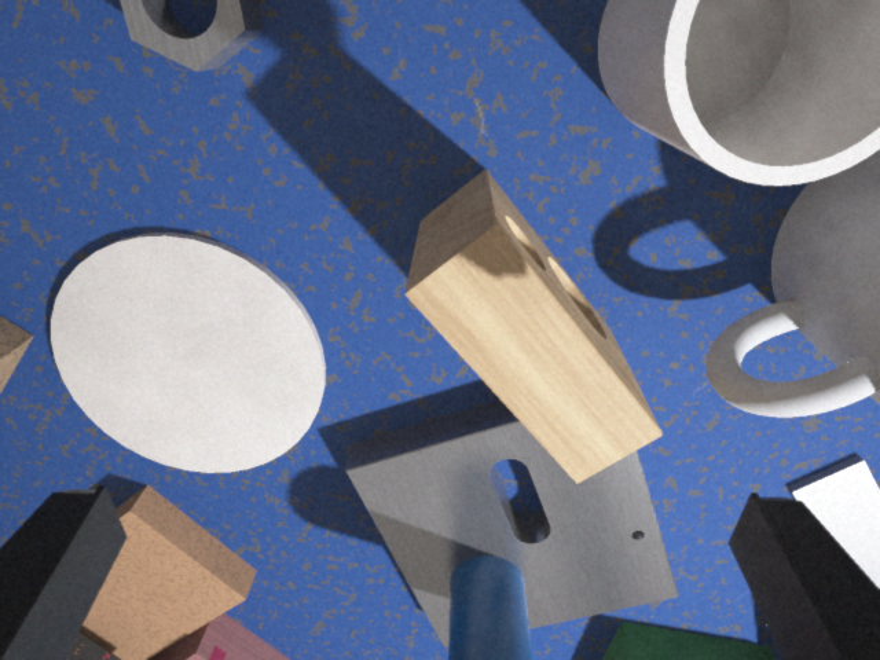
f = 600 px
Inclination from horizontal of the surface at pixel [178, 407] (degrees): 0
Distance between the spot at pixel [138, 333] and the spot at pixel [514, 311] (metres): 0.149
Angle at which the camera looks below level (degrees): 63
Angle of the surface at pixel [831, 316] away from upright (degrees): 0
